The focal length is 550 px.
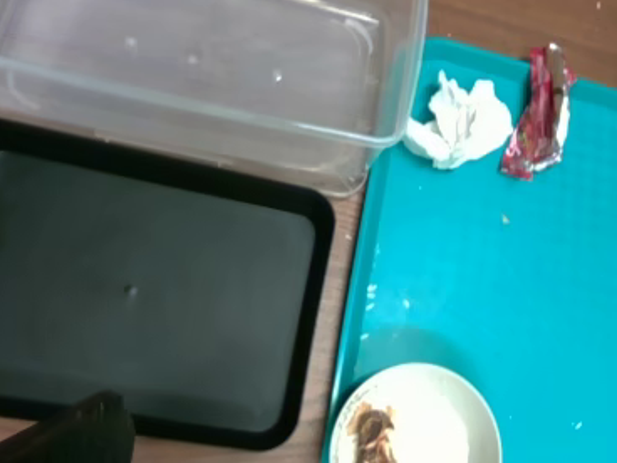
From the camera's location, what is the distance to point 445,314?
43.2 cm

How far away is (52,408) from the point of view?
0.39 meters

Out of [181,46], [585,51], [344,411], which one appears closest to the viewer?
[344,411]

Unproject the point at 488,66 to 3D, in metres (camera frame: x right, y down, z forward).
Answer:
(0.168, -0.155, 0.489)

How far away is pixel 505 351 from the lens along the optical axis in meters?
0.43

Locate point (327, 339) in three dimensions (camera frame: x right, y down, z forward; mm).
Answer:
(16, 82, 418)

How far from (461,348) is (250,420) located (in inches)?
6.70

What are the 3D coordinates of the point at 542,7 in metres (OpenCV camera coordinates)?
(0.241, -0.232, 0.531)

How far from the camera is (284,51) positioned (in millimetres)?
481

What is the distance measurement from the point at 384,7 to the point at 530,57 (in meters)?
0.15

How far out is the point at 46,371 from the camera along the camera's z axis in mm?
399

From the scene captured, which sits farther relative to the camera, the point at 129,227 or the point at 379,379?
the point at 129,227

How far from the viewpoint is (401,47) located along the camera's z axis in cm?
41.2

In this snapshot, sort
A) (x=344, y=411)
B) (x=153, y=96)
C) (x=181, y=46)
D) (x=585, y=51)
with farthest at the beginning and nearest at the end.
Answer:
(x=585, y=51), (x=181, y=46), (x=344, y=411), (x=153, y=96)

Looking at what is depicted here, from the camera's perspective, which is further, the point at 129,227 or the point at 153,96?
the point at 129,227

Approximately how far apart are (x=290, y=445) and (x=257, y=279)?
124 millimetres

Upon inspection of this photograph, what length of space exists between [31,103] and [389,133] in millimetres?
251

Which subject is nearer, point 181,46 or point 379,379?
point 379,379

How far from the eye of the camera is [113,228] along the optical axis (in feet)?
1.40

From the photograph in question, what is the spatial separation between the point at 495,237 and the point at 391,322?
12.0cm

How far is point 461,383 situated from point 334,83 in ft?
0.89

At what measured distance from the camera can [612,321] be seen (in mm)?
443

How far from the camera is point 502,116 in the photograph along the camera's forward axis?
1.508 ft
